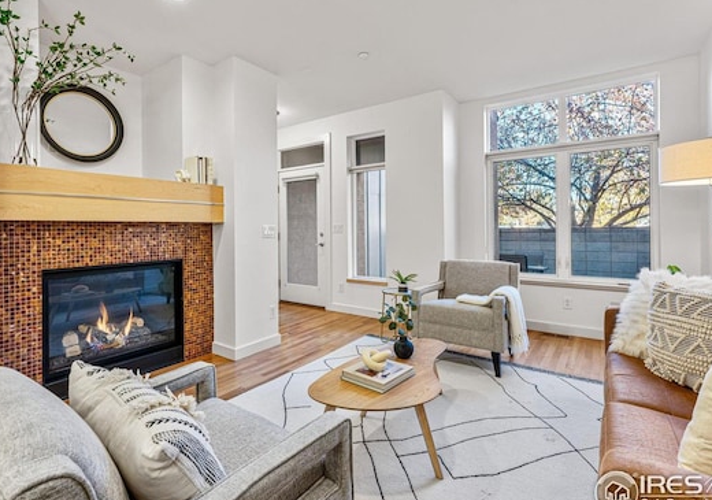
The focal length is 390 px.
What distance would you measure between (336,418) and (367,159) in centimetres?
426

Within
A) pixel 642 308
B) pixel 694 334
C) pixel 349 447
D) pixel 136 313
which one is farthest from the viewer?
pixel 136 313

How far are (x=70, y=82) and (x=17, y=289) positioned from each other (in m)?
1.42

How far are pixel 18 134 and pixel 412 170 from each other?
3.54m

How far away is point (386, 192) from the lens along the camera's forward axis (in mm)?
4703

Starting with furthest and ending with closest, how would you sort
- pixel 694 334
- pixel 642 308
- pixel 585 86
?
pixel 585 86, pixel 642 308, pixel 694 334

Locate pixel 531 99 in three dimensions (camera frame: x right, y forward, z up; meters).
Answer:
(1.86, 4.34, 1.62)

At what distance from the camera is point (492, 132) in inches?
182

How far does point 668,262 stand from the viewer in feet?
12.4

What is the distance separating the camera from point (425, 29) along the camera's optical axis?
298 cm

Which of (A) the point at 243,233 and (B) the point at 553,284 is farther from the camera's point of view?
(B) the point at 553,284

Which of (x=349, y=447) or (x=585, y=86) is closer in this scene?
(x=349, y=447)

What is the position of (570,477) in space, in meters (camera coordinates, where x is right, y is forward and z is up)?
(0.93, 1.79, -0.99)

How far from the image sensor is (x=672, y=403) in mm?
1560

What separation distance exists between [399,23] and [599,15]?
4.54 ft

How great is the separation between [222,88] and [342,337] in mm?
2610

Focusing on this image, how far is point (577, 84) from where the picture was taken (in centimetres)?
405

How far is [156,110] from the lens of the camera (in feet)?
11.0

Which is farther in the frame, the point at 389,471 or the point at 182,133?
the point at 182,133

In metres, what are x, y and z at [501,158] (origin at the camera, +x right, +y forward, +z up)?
(1.62, 4.53, 1.03)

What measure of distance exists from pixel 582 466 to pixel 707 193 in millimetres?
2876

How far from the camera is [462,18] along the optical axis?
284 cm

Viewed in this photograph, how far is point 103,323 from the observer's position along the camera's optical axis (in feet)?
8.90
